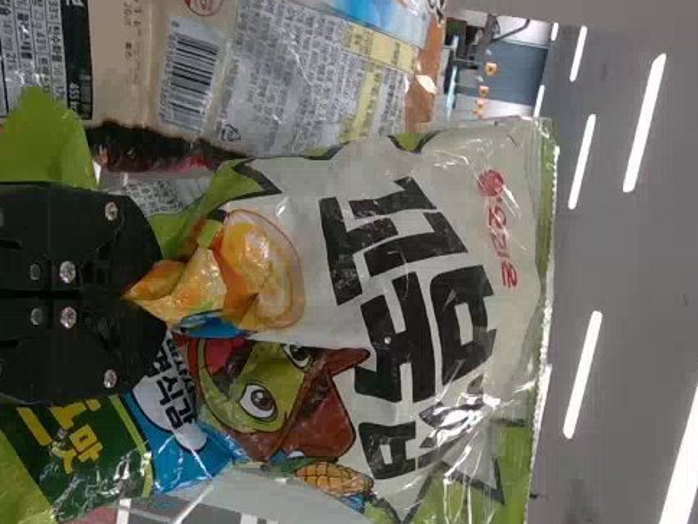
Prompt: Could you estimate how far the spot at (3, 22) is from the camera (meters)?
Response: Roughly 0.190 meters.

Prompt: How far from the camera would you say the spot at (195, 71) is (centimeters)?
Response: Roughly 22.1 centimeters.

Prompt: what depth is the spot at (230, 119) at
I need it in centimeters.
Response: Roughly 22.8 centimeters.

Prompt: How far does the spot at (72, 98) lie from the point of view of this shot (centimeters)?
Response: Roughly 20.7 centimeters.

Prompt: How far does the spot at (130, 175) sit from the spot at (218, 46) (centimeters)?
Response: Roughly 6.2 centimeters.

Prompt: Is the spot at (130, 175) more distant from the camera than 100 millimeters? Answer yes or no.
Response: Yes.

